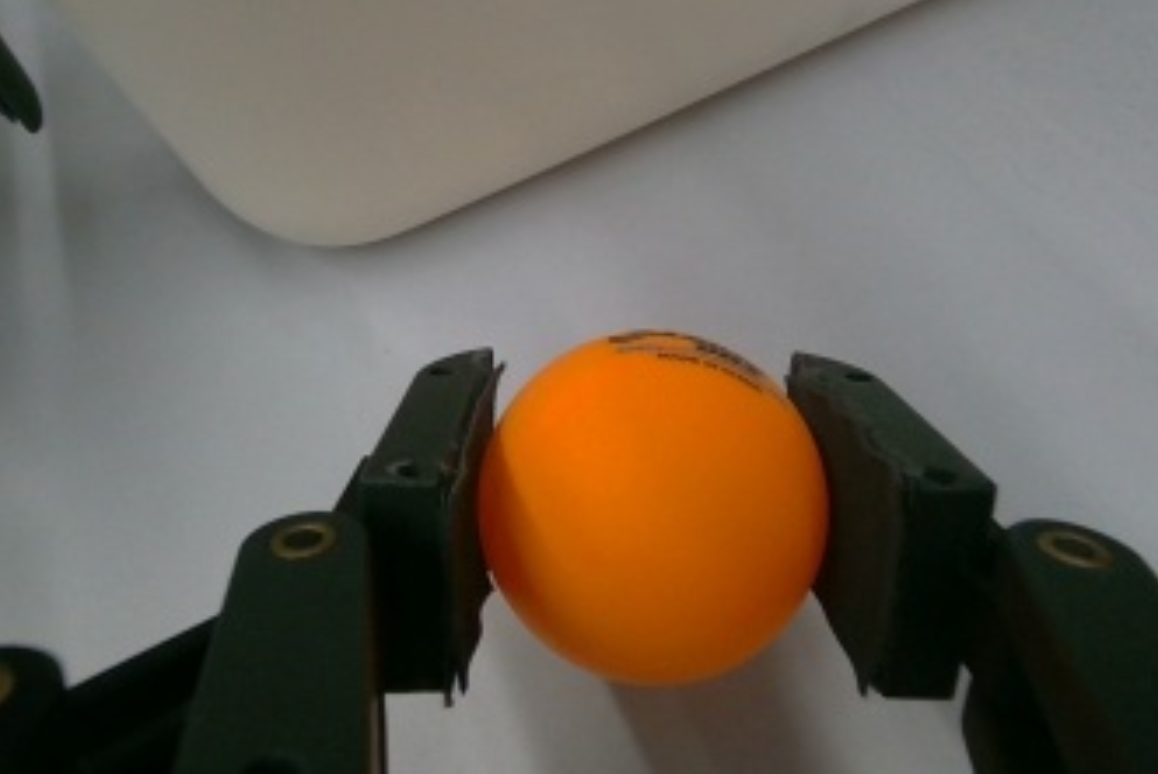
is the orange ball over 1.6cm wide
=> Yes
Give me the range from the camera to the orange ball. Answer in centimetres.
=> ~6.5cm
